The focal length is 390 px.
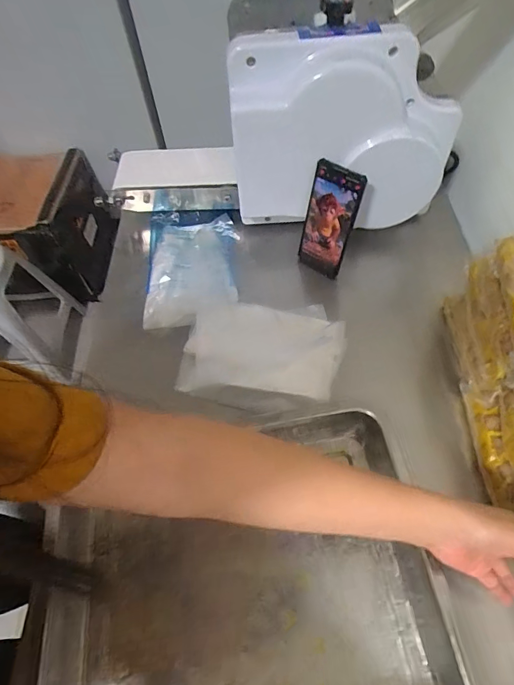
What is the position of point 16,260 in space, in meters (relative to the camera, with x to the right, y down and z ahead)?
(-0.807, -0.276, 1.321)

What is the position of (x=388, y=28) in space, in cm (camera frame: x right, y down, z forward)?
(15.6, -37.1, 46.6)

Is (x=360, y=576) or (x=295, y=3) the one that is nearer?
(x=360, y=576)

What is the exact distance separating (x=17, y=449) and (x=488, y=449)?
469mm

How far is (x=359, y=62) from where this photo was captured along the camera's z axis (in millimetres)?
473

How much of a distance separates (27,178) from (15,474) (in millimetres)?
1664

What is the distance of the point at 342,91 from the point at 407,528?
0.50m

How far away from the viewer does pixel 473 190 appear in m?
0.79

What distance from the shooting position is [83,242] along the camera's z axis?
5.293ft

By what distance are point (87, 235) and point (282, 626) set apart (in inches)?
61.97

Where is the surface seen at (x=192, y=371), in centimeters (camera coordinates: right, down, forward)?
(-8.9, 4.0, 54.0)

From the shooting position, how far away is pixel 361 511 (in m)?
0.30

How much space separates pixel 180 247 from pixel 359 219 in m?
0.30

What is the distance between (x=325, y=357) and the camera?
1.692 feet

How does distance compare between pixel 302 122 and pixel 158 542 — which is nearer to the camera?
pixel 158 542

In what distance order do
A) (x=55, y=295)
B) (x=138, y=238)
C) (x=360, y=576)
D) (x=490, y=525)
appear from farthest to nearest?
(x=55, y=295) → (x=138, y=238) → (x=360, y=576) → (x=490, y=525)

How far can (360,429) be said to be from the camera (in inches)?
18.59

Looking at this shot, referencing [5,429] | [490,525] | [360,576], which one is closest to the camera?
[5,429]

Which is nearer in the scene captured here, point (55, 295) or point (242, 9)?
point (242, 9)

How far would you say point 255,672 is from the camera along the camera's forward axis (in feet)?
1.26

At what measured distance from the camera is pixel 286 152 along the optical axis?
646 mm

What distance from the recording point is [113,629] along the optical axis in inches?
15.93

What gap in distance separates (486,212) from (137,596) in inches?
34.35
